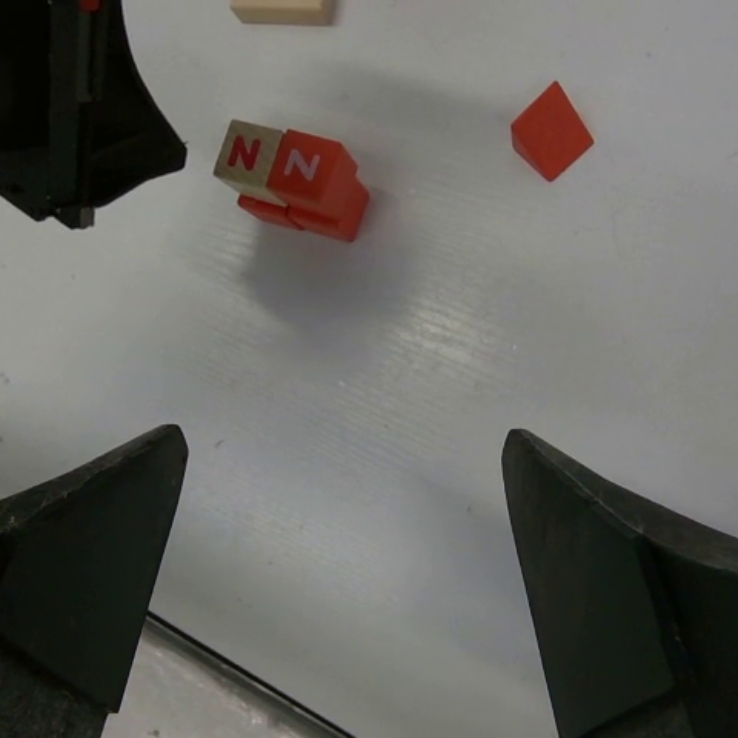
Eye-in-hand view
**Which side of the tan block near (249, 149) would you tap to send it away from the middle of the picture, right or left?**
Right.

**Would shifting the red block near (551, 137) a little to the left in the picture bring it closer to the tan block near (249, 149) there?**
Yes.

**In image pixel coordinates, with x growing rightward, does the red block near (551, 137) have a smaller x value than the red lettered cube near (345, 226)?**
No.

